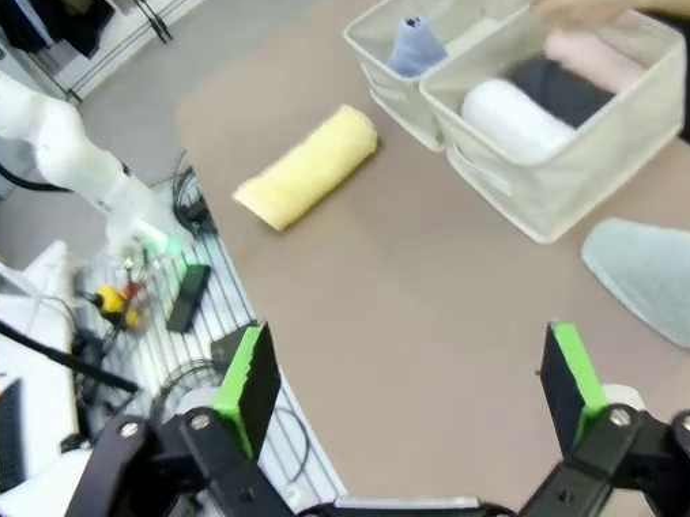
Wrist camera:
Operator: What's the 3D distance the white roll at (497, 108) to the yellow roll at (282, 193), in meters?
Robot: 0.323 meters.
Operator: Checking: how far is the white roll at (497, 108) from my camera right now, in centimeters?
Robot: 61.5 centimeters.
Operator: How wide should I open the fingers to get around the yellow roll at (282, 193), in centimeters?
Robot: 8.2 centimeters.
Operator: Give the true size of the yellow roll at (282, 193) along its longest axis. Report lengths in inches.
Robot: 8.4 inches.
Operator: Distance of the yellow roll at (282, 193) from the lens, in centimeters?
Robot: 69.6 centimeters.
